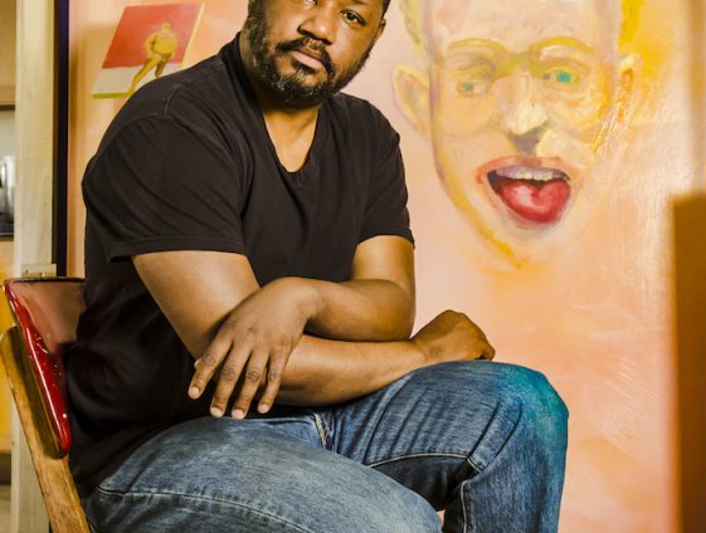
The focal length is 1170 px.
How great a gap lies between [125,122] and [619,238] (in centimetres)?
104

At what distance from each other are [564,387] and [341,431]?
0.79 meters

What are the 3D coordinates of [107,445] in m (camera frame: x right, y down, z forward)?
(-0.27, 0.20, 1.28)

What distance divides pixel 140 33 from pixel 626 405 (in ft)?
3.57

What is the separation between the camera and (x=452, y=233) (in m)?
2.09

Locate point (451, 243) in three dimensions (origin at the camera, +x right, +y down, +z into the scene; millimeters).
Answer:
(175, -41, 2090)

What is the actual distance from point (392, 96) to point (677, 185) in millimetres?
526

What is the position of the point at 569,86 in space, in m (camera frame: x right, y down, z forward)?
(0.38, -0.32, 2.05)

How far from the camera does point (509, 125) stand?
2074mm

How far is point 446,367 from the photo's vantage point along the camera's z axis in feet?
4.59

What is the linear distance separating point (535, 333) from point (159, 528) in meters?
1.04

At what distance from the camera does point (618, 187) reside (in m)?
2.05

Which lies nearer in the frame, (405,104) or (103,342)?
(103,342)

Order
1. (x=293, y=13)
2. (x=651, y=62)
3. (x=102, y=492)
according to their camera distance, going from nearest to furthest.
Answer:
(x=102, y=492), (x=293, y=13), (x=651, y=62)

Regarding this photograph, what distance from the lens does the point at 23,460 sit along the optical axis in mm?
2173

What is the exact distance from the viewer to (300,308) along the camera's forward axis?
4.14 feet

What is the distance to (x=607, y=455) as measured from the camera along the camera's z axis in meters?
2.07

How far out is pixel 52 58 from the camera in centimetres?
222

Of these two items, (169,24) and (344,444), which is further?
(169,24)

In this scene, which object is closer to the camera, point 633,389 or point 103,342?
point 103,342

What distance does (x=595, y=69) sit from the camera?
205 centimetres

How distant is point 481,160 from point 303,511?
1.09 m

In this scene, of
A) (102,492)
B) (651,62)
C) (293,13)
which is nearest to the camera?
(102,492)
